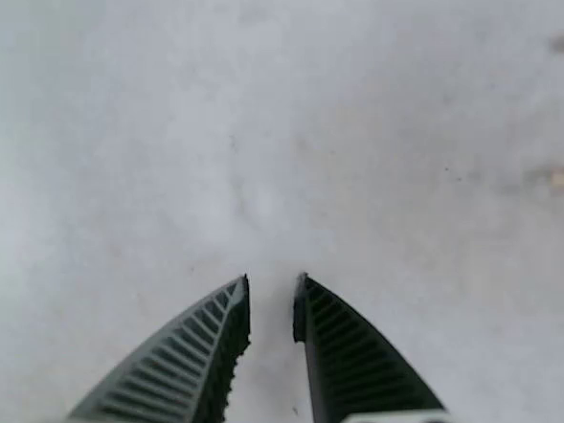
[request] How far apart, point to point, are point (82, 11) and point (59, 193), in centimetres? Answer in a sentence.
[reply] My estimate is 7.7 centimetres.
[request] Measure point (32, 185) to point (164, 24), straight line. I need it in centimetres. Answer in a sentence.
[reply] The distance is about 8.9 centimetres.
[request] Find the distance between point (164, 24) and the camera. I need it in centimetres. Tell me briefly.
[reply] 17.1 centimetres or so.
